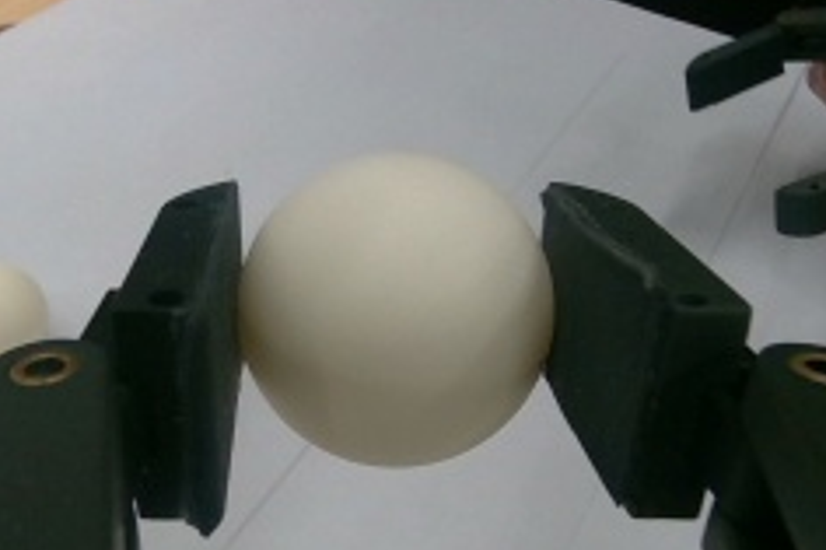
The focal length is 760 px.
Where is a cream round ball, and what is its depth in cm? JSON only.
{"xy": [397, 310], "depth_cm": 9.6}
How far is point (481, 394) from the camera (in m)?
0.101
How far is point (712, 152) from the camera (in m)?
0.396
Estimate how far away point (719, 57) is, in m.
0.324
